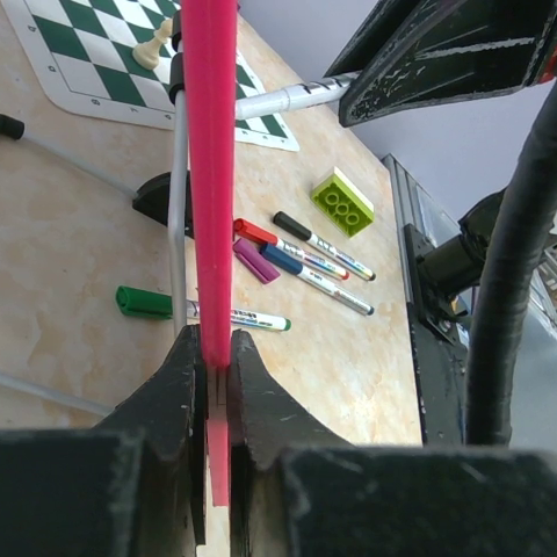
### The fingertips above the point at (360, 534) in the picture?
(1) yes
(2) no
(1)

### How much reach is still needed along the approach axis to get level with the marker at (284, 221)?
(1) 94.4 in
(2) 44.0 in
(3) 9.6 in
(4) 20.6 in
(3)

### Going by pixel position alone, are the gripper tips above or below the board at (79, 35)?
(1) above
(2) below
(2)

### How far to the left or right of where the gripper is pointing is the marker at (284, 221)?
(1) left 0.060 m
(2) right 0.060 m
(2)

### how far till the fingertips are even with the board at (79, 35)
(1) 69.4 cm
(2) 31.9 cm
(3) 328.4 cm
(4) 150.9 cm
(2)

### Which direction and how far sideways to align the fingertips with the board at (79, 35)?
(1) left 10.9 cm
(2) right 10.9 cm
(1)

